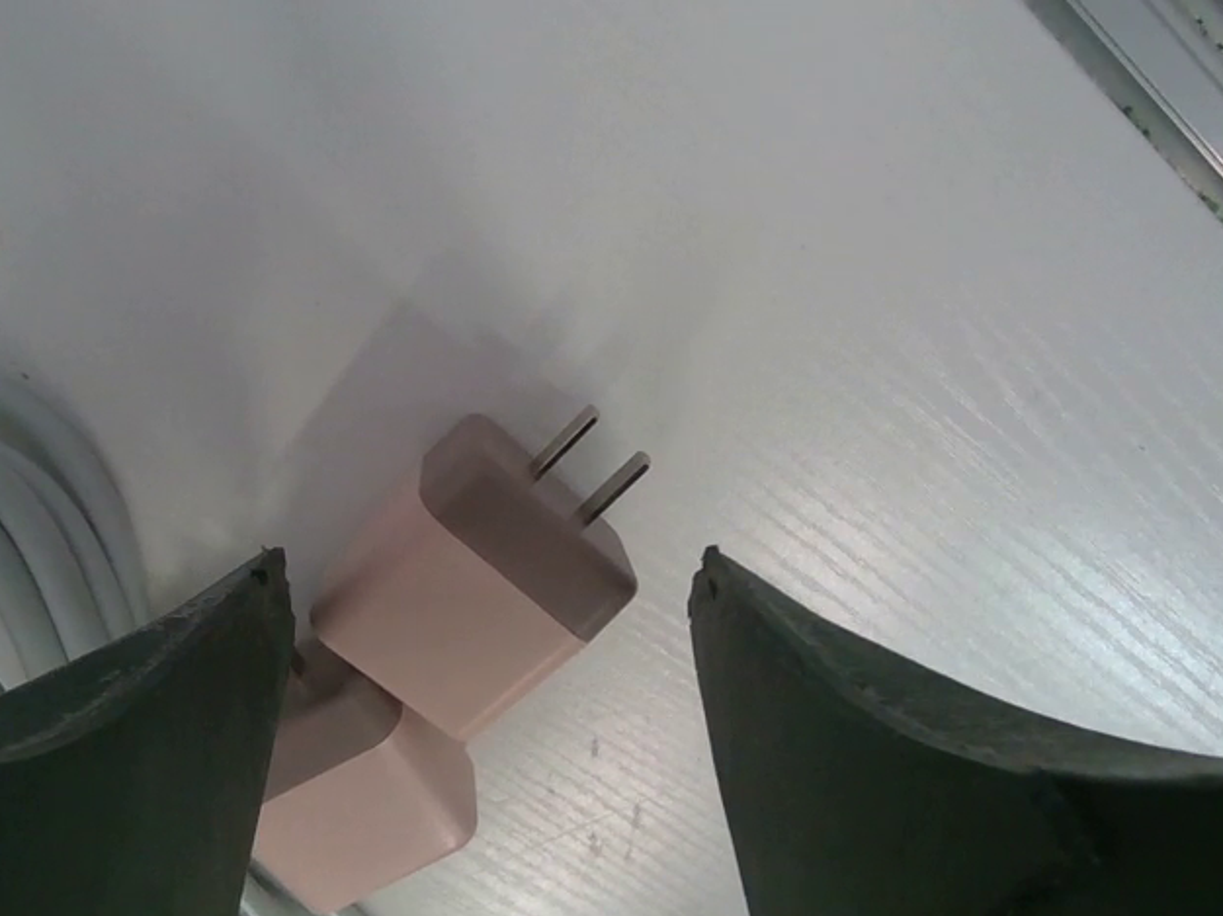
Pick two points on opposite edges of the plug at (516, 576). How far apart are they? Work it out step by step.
Real size ≈ 4.3 cm
Endpoints: (406, 480), (590, 640)
Size in the image = sqrt((590 - 406)^2 + (640 - 480)^2) = 244 px
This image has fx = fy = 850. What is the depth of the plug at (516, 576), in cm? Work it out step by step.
Distance from the camera = focal length * real size / size in the image = 850 * 4.3 / 244 = 15.0 cm
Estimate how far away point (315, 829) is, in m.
0.158
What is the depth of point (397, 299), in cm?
15.2
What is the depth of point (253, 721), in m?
0.123
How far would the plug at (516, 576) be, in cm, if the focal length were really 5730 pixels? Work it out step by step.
Distance from the camera = focal length * real size / size in the image = 5730 * 4.3 / 244 = 101.0 cm
